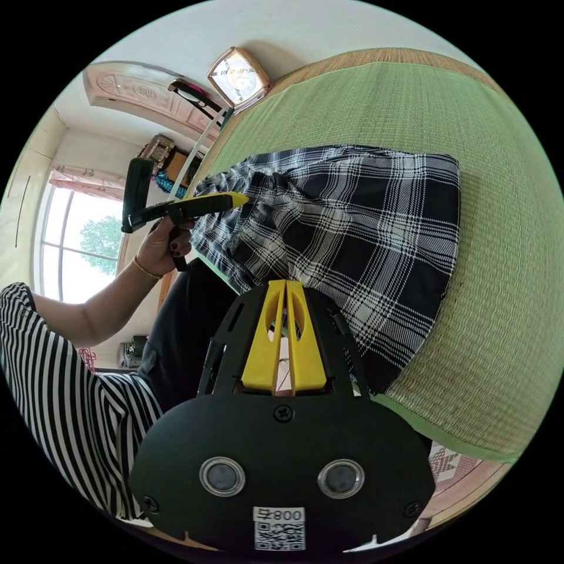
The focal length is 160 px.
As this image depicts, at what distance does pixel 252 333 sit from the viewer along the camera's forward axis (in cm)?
7.8

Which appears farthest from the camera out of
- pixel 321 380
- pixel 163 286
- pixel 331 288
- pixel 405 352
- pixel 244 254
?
pixel 163 286

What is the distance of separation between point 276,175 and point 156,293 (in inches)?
128.97

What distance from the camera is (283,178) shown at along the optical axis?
0.690ft

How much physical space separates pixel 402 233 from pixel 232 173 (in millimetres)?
408

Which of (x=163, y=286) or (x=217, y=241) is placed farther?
(x=163, y=286)

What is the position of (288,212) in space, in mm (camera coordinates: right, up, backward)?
(10, 90, -189)

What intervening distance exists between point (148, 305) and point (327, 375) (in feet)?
11.498

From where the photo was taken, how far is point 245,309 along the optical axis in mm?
91

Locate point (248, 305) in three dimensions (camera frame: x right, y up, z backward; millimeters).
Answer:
(-18, -10, -94)

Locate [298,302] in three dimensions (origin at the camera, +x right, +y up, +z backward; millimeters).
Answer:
(11, -9, -100)

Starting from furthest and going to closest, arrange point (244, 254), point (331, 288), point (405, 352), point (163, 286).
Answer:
point (163, 286), point (244, 254), point (331, 288), point (405, 352)

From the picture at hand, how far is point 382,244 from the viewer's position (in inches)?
4.76

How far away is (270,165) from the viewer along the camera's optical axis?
261 millimetres

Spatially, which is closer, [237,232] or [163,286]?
[237,232]

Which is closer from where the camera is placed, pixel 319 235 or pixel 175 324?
pixel 319 235

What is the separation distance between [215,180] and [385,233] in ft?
1.691

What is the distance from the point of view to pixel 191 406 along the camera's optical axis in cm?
4.3

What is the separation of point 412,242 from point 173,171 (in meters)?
2.434

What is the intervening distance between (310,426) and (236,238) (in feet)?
0.871

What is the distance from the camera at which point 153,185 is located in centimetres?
176.7

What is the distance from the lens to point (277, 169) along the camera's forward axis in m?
0.245

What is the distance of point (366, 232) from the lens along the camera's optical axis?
13.1cm
